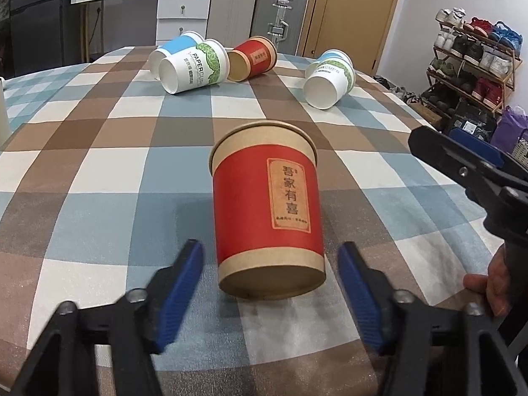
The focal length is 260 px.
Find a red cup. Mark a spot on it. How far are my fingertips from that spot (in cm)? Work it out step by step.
Where the fingertips would meet: pixel (270, 246), depth ~ 13.1 cm
Red cup: pixel (268, 214), depth ~ 11.6 cm
Ahead = object depth - fingertip depth = 11.6 - 13.1 = -1.5 cm
Right of the fingertips ~ -0.1 cm
Down from the fingertips ~ -1.9 cm
Total distance = sqrt(ahead**2 + right**2 + down**2) = sqrt((-1.5)**2 + (-0.1)**2 + (-1.9)**2) = 2.4 cm
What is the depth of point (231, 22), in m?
1.496
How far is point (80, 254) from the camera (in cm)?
13.1
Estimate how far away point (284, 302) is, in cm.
14.0
